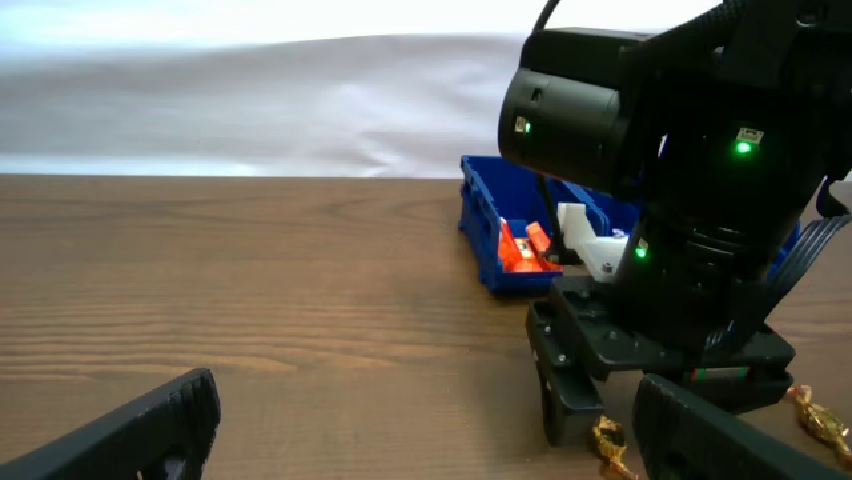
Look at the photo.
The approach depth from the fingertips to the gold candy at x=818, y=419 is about 0.155 m.
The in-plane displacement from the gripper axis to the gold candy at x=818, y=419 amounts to 0.265 m right and 0.166 m down.
